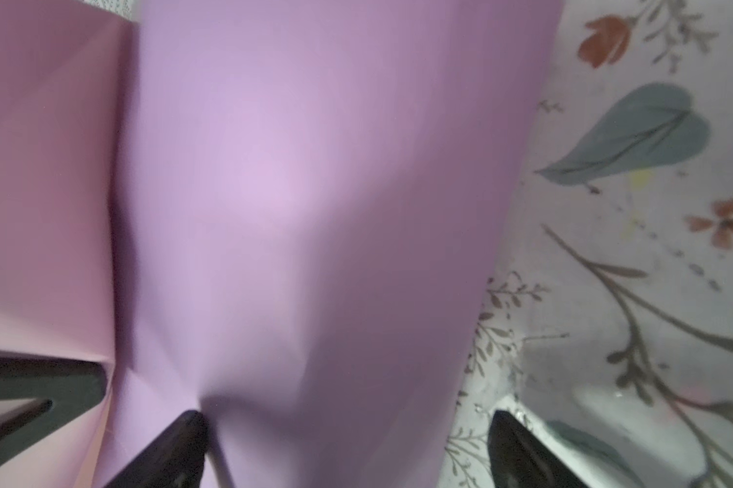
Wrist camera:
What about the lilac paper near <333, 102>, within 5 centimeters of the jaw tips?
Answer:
no
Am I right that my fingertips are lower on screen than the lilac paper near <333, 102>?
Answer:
yes
